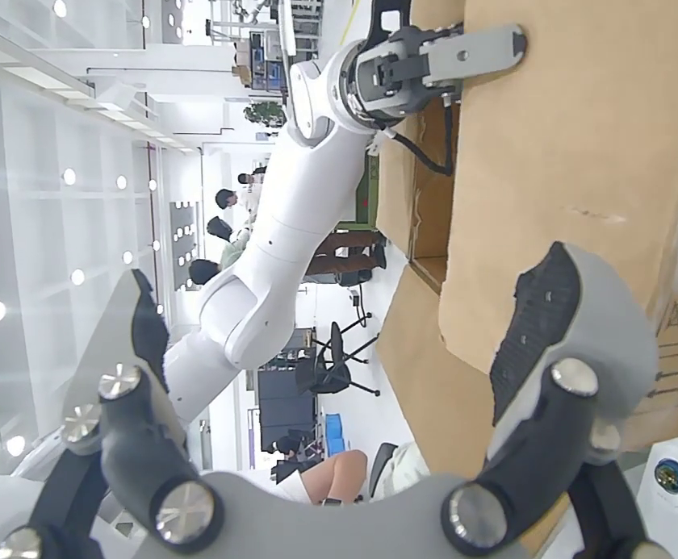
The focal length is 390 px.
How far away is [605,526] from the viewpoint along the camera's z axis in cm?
6.9

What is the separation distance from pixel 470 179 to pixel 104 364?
229 mm

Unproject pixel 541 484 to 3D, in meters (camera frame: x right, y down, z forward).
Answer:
(0.033, 0.034, 0.063)

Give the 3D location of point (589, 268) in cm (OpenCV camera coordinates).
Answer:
(5.7, -0.2, 8.5)

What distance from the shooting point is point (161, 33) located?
19.949 feet

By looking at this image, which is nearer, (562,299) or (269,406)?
(562,299)

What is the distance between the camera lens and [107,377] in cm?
8.2

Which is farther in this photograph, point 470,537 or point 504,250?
point 504,250

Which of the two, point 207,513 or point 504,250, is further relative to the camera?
point 504,250

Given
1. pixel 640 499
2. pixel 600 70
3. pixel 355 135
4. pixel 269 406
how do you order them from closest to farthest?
pixel 600 70, pixel 355 135, pixel 640 499, pixel 269 406

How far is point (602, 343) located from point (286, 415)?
482.5 centimetres

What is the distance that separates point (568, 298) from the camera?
3.24 inches

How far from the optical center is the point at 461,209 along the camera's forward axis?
0.26 metres

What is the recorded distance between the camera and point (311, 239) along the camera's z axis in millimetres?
445

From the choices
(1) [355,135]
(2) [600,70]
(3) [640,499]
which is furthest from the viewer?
(3) [640,499]

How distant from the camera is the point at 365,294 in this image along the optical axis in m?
3.84

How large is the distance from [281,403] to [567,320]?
475.7 centimetres

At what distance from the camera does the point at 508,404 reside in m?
0.08

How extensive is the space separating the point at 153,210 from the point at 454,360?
7.53 meters

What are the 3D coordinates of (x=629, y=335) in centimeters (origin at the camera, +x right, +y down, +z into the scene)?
(5.9, 1.2, 7.6)

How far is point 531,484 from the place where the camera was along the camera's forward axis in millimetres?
63

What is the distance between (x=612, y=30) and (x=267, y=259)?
1.270 ft

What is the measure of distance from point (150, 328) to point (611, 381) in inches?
4.23
